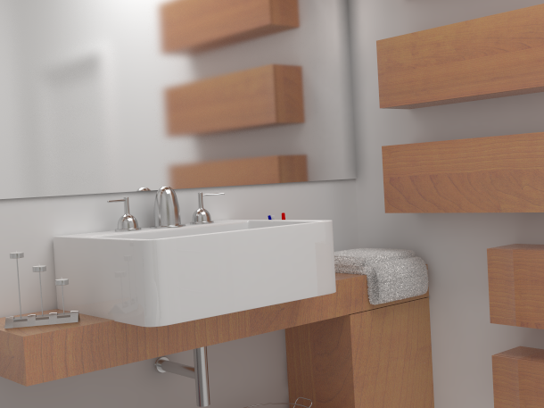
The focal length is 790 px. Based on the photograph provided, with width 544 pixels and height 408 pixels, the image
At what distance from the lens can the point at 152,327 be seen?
220 centimetres

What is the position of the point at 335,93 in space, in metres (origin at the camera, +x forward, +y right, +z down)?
(3.13, 0.25, -0.44)

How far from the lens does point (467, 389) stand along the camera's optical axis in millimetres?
2821

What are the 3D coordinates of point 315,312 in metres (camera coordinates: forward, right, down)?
(2.58, 0.14, 0.35)

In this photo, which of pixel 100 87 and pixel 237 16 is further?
pixel 237 16

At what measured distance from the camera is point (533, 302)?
2.40 m

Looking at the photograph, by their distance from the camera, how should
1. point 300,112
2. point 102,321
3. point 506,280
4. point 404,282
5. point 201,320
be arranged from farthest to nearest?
point 300,112
point 404,282
point 506,280
point 201,320
point 102,321

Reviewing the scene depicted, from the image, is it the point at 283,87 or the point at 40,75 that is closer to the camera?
the point at 40,75

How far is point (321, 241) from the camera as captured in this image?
234 cm

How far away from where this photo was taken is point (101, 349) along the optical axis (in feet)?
6.91

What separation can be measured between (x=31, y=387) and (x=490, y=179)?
5.02 ft

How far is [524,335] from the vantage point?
8.59ft

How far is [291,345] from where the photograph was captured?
9.62 feet

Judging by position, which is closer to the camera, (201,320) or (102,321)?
(102,321)

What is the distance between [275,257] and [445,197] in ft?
2.39

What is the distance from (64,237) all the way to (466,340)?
1.44 metres

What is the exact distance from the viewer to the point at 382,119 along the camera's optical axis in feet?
10.1

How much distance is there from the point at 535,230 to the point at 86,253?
4.67ft

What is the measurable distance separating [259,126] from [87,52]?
683 mm

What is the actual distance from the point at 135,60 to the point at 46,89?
31 cm

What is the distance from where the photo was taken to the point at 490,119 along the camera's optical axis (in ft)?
8.77

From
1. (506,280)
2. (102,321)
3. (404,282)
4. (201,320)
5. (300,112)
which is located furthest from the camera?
(300,112)

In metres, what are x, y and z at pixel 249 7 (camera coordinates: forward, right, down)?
(2.86, -0.08, -0.71)
